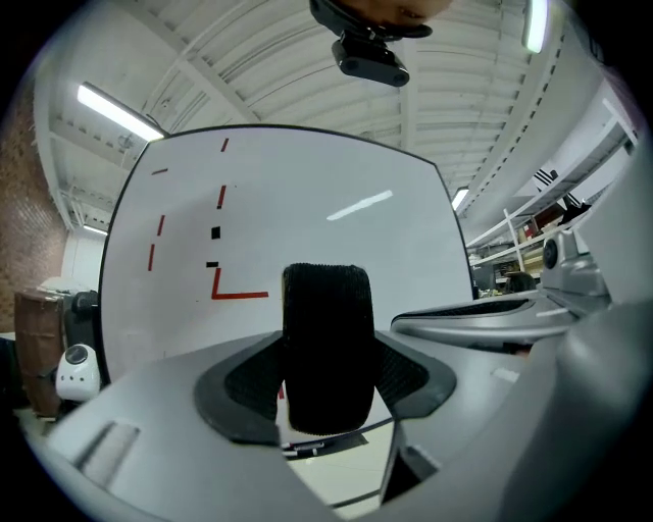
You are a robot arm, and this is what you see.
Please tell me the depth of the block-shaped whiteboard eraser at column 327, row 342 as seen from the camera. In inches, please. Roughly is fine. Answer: I'd say 4 in.
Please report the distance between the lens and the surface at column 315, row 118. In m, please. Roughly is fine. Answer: That's 1.33 m.
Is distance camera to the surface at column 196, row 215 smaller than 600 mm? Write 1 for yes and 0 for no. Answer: 1
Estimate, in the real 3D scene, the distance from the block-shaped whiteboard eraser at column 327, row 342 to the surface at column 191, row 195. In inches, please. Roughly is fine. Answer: They're about 17 in apart.
